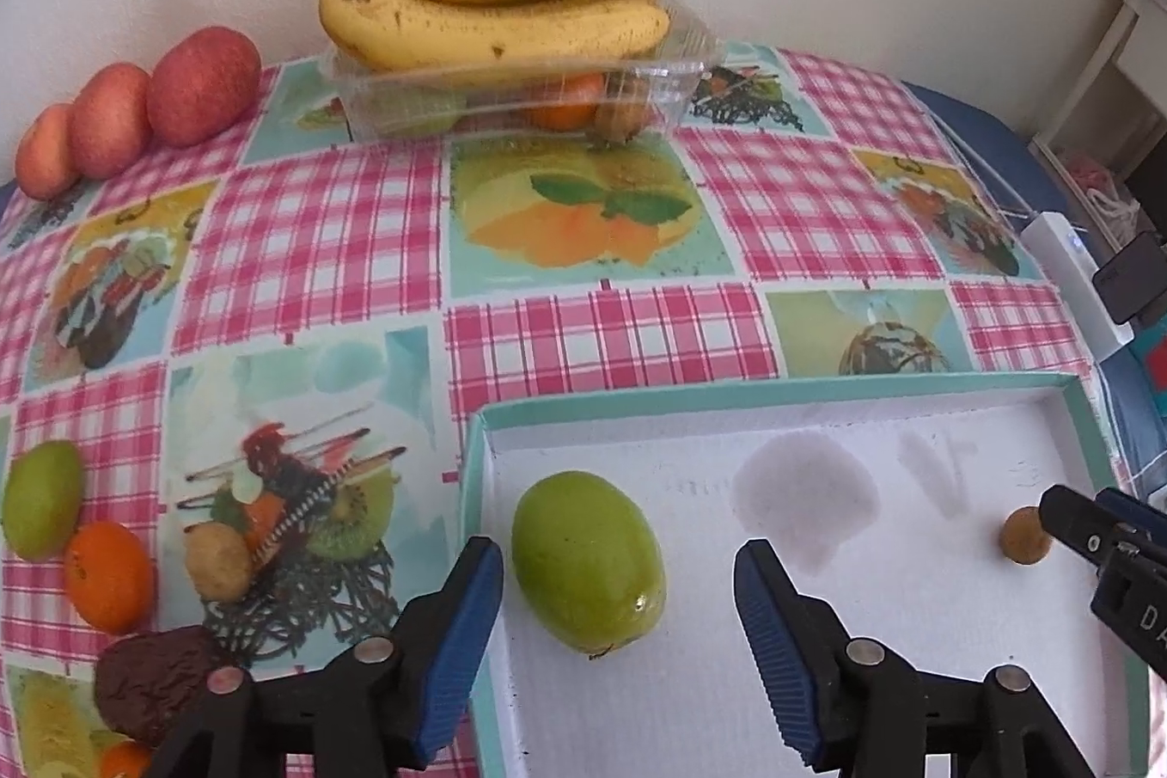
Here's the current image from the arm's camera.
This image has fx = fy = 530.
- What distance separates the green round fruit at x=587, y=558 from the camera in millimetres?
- 123 millimeters.
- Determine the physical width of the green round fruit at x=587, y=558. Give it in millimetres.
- 36 millimeters.
